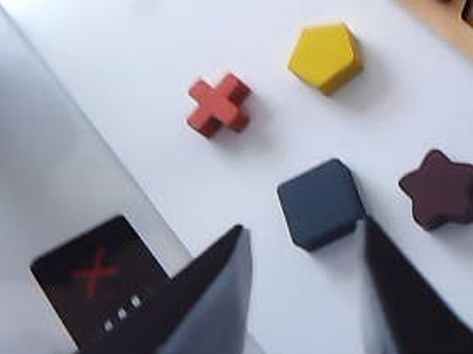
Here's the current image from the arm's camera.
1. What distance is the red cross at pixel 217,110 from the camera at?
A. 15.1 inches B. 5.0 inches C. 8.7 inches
A
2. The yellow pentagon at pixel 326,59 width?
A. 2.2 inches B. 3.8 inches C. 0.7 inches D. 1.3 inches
D
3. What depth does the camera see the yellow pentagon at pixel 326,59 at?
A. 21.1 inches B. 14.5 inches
B
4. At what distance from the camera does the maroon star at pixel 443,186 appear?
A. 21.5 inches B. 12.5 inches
B
